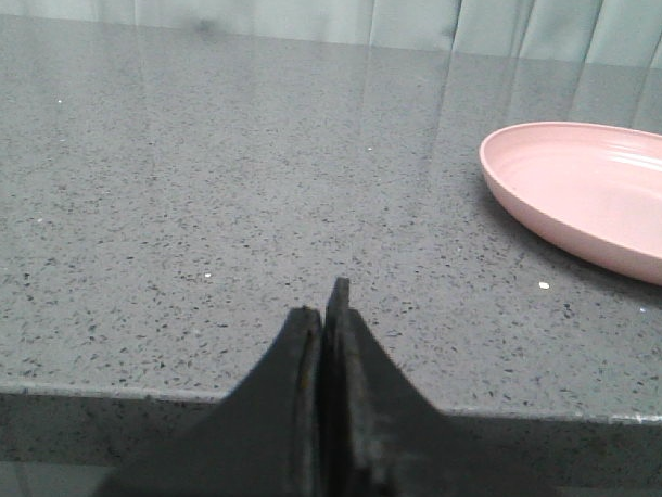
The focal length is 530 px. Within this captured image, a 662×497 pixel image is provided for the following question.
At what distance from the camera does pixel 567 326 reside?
0.23 meters

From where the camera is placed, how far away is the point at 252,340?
21.2 cm

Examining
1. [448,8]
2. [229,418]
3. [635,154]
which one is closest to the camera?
[229,418]

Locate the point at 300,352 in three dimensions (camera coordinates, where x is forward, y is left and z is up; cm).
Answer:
(9.6, 0.6, -1.9)

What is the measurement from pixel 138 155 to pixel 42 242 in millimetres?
115

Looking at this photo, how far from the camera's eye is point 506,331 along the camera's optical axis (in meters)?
0.23

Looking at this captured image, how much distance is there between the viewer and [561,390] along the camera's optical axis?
0.20 metres

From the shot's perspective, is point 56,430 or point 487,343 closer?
point 56,430

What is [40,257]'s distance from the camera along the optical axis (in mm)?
250

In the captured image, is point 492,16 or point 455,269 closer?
point 455,269

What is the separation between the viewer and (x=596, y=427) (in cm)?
19.2

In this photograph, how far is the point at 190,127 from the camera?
41.2cm

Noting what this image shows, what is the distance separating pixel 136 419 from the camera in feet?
0.61

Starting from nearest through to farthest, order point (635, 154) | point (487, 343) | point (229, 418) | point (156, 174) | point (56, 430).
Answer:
point (229, 418) → point (56, 430) → point (487, 343) → point (156, 174) → point (635, 154)

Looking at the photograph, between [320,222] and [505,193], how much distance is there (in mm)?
102

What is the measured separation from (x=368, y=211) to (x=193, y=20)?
21.41 inches

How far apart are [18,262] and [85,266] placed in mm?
30

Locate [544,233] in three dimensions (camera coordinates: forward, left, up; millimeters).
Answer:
(275, -110, 8)

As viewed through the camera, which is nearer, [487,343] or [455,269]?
[487,343]

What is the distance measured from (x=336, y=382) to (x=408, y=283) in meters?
0.16

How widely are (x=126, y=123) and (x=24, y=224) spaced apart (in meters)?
0.16

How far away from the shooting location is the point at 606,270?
0.28 metres

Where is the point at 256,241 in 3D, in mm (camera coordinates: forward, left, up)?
(276, 39, 4)
